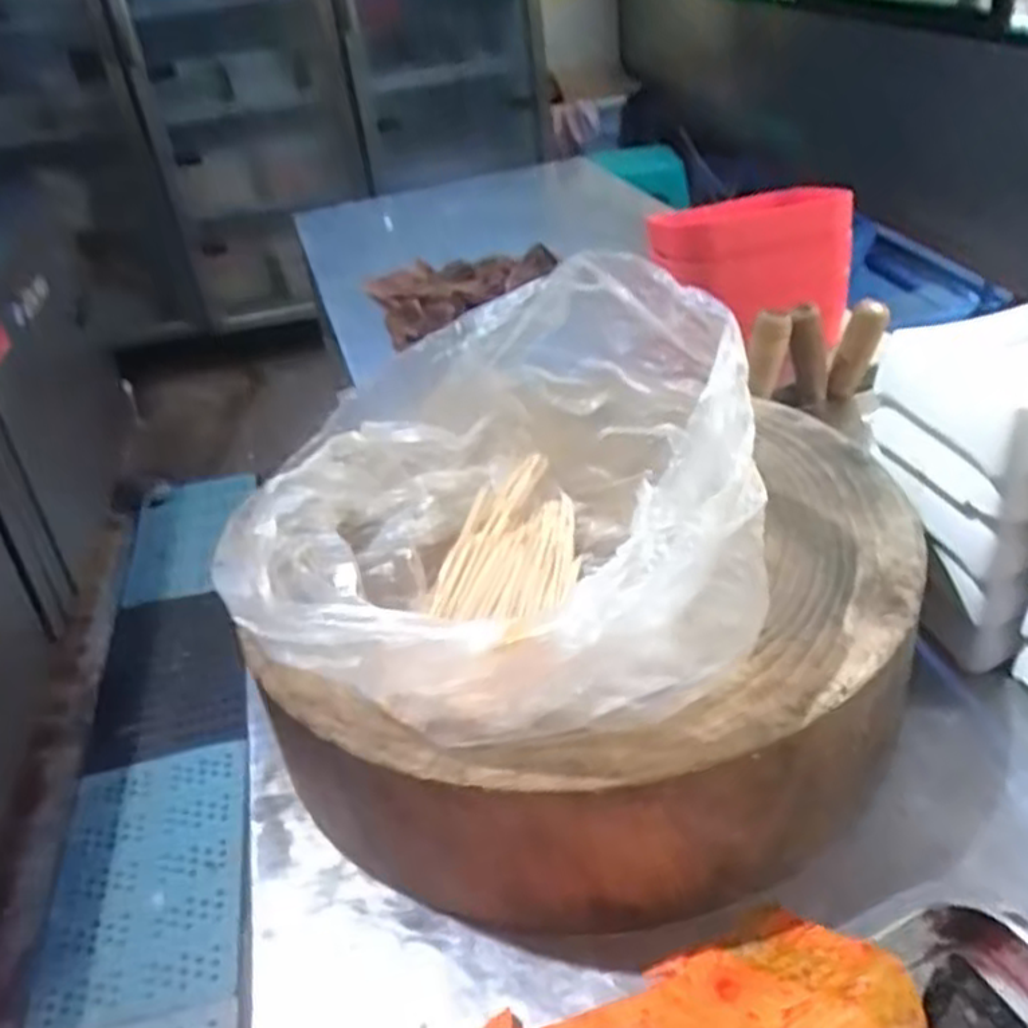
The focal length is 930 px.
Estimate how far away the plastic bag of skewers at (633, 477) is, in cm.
50.3
